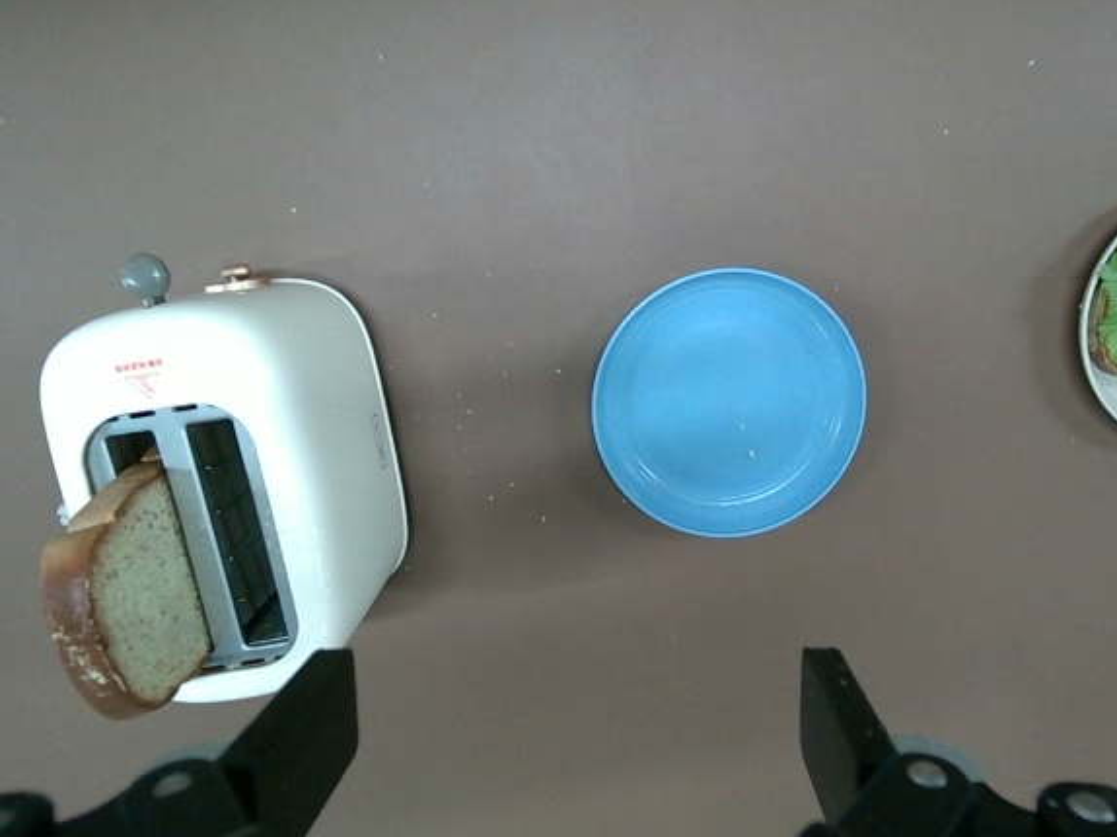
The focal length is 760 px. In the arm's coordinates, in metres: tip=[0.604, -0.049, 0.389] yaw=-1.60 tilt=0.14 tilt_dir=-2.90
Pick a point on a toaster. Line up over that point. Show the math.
Toaster: at (248, 380)
Where the gripper would land: (594, 345)
Error right in the picture ≈ -0.177 m
Error up in the picture ≈ 0.015 m, after correcting for the viewing angle (in raw pixels, the point is below the landing spot)
Picture right, in the arm's axes = (cos(yaw), sin(yaw)) = (cos(-1.60), sin(-1.60)) = (-0.029, -1.000)
Picture up, in the arm's axes = (-sin(yaw), cos(yaw)) = (1.000, -0.029)
Move = error right · picture right + error up · picture up = -0.177 · (-0.029, -1.000) + 0.015 · (1.000, -0.029) = (0.020, 0.177) m
New position = tip + move = (0.604, -0.049) + (0.020, 0.177) = (0.624, 0.128) m
Distance to move = √(0.020² + 0.177²) = 0.178 m
Lined up before moving (within 0.02 m)? 0.178 ≥ 0.02, so no
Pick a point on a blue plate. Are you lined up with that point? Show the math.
Blue plate: at (728, 390)
Where the gripper would land: (594, 345)
Error right in the picture ≈ 0.097 m
Error up in the picture ≈ -0.035 m
Picture right, in the arm's axes = (cos(yaw), sin(yaw)) = (cos(-1.60), sin(-1.60)) = (-0.029, -1.000)
Picture up, in the arm's axes = (-sin(yaw), cos(yaw)) = (1.000, -0.029)
Move = error right · picture right + error up · picture up = 0.097 · (-0.029, -1.000) + (-0.035) · (1.000, -0.029) = (-0.038, -0.096) m
New position = tip + move = (0.604, -0.049) + (-0.038, -0.096) = (0.566, -0.145) m
Distance to move = √((-0.038)² + (-0.096)²) = 0.103 m
Lined up (within 0.02 m)? 0.103 ≥ 0.02, so no
